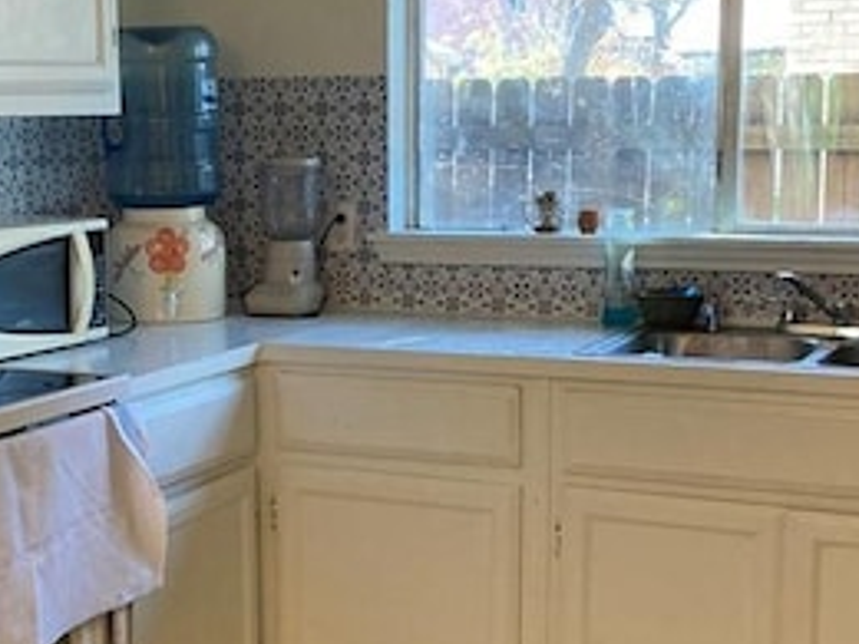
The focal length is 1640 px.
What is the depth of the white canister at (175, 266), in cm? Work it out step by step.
Edge pixels: (109, 264), (227, 264)
Physical span ≈ 24.9 cm
Apparent span = 227 - 109 = 118 px
Depth = focal length × physical span / apparent span = 1640 × 24.9 / 118 = 346.1 cm
